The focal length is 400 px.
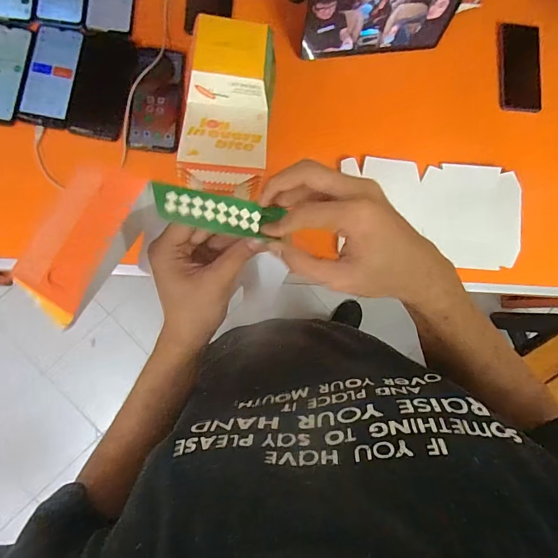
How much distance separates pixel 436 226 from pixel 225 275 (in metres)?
0.509

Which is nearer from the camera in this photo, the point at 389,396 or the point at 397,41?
the point at 389,396

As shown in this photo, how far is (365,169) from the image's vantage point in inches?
26.49

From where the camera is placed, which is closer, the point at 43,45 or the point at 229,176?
the point at 229,176

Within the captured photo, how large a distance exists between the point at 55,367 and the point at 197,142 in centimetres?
129.7

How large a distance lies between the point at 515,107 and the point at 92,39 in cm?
76.0

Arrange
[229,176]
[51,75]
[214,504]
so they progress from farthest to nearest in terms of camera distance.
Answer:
[51,75] → [229,176] → [214,504]

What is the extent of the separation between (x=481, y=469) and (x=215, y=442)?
0.160 metres

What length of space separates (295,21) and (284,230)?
1.942 feet

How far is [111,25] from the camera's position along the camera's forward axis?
0.654m

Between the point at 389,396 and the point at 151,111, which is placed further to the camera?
the point at 151,111

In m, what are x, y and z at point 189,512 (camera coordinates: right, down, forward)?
(-0.048, 0.126, 0.216)

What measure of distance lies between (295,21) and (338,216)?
0.599 meters

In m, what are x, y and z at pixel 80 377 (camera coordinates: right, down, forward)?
(-0.731, 0.362, 1.486)

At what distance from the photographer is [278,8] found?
699 millimetres

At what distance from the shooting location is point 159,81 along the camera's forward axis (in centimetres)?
63.9

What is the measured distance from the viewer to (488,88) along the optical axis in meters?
0.844

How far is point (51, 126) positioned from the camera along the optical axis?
0.628m

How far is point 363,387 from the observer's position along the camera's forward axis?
0.301m

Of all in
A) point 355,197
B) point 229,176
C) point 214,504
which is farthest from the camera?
point 229,176

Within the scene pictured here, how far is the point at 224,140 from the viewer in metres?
0.505

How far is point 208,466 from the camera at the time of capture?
24.4 cm

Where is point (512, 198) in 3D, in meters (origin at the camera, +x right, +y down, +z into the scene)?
(0.404, -0.139, 0.673)
